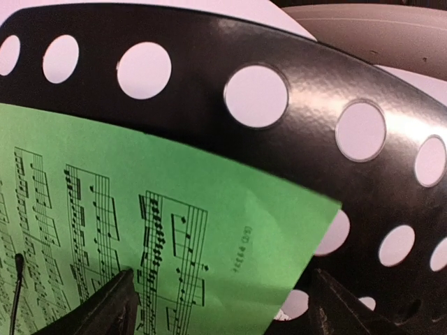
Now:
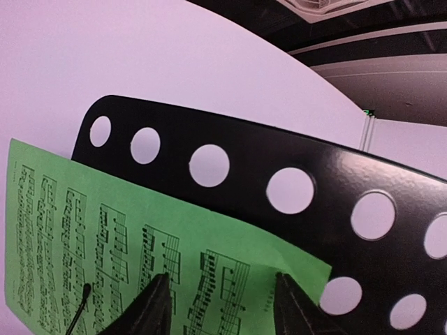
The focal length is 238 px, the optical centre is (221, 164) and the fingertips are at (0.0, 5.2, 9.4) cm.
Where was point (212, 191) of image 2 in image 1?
[149, 105]
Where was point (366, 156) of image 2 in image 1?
[348, 56]
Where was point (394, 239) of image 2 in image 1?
[387, 161]
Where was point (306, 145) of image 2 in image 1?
[273, 39]
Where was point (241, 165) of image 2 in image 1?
[187, 63]
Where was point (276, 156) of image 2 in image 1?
[234, 50]
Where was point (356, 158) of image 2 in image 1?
[337, 57]
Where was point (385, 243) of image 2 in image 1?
[378, 165]
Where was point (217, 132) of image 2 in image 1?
[151, 25]
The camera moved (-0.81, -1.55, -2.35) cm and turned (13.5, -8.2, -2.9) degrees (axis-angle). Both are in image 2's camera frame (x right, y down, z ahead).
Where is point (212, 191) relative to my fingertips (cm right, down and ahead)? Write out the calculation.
In image 1: (149, 105)
Lens distortion: too large to triangulate
Estimated depth ~ 11.5 cm
Right of the camera = (x - centre x) * depth / focal length = (212 - 221) * 11.5 / 238 = -0.4 cm
Down from the camera = (y - centre y) * depth / focal length = (191 - 164) * 11.5 / 238 = 1.3 cm
From the fingertips = (right, down, depth) - fingertips = (-0.4, 1.3, 11.5) - (0.0, 5.2, 9.4) = (-0.4, -3.9, 2.1) cm
Would closing now pinch that exact spot? no
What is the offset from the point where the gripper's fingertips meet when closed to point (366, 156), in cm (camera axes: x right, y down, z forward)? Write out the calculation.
In image 1: (348, 56)
Lens distortion: too large to triangulate
Estimated depth ~ 9.5 cm
Right of the camera ~ 6.6 cm
Down from the camera ~ -0.4 cm
From the fingertips = (right, down, depth) - fingertips = (6.6, -0.4, 9.5) - (0.0, 5.2, 9.4) = (6.6, -5.6, 0.1) cm
Would closing now pinch that exact spot? no
